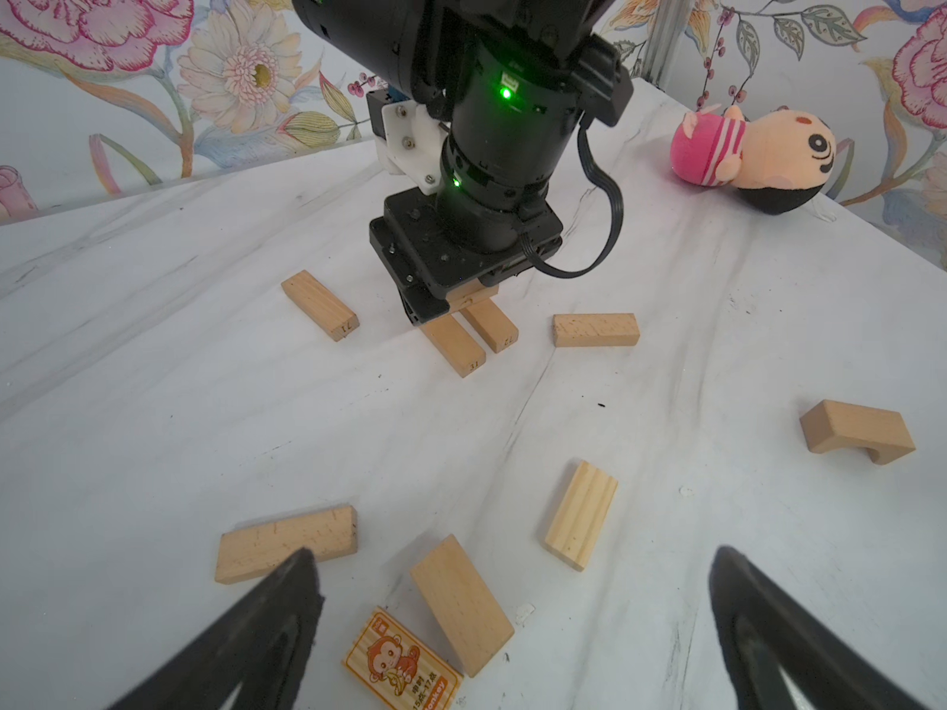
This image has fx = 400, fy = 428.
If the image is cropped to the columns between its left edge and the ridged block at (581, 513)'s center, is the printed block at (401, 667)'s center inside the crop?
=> Yes
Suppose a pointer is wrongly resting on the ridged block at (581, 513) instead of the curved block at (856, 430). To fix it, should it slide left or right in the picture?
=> Right
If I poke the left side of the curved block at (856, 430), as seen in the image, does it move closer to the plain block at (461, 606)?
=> No
